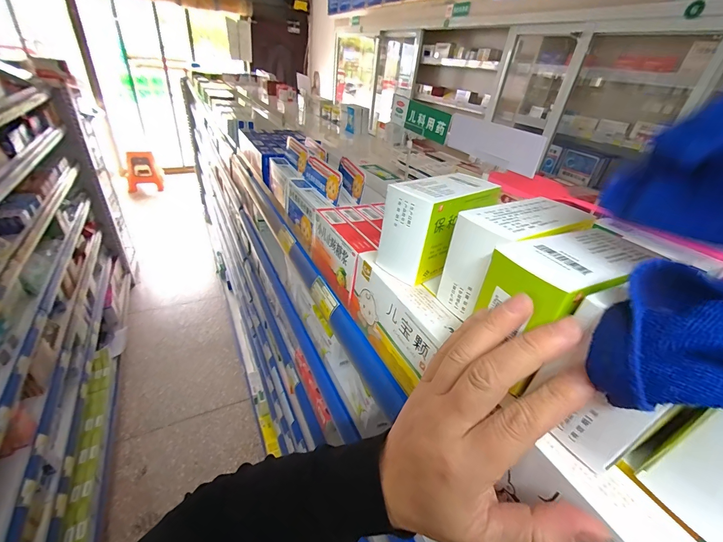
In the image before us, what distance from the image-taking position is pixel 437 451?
18.5cm

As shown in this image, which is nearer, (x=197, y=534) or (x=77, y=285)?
(x=197, y=534)

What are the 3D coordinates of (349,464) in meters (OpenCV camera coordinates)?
(-0.010, 0.161, 0.267)

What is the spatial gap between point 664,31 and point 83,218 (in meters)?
2.545

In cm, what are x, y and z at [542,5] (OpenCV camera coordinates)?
(86.7, -127.0, 153.5)

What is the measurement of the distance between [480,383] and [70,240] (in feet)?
5.796

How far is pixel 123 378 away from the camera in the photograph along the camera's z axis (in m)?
1.573

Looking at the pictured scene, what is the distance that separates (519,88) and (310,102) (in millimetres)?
1177

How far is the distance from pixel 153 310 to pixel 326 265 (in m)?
1.982

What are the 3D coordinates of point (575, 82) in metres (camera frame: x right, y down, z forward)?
(0.935, -0.821, 1.402)

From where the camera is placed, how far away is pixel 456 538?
0.182m

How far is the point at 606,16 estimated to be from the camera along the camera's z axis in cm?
126.6

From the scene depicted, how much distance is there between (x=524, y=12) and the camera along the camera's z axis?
5.282 ft

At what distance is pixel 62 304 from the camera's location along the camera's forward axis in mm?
1273

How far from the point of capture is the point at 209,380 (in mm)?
1717

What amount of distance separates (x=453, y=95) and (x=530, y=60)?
61.9cm

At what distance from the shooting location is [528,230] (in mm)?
245

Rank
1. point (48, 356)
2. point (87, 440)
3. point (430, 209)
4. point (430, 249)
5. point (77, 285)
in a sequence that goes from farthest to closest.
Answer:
1. point (77, 285)
2. point (87, 440)
3. point (48, 356)
4. point (430, 249)
5. point (430, 209)

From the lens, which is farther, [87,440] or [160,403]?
[160,403]

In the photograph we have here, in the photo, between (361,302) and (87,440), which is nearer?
(361,302)

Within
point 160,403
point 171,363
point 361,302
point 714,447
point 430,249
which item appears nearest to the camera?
point 714,447

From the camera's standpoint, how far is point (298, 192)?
541 mm
